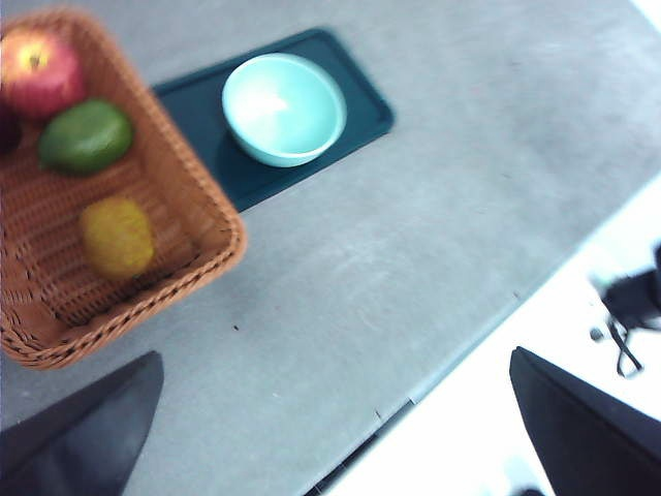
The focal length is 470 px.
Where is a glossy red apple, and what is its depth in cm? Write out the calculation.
Pixel: (40, 71)
Edges: (42, 29), (42, 119)
Apparent size = 119 - 29 = 90 px
Physical size ≈ 8.1 cm
Depth = focal length × physical size / apparent size = 470 × 8.1 / 90 = 42.3 cm
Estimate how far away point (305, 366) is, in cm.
44.3
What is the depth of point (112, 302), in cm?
40.7
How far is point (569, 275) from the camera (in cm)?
57.2
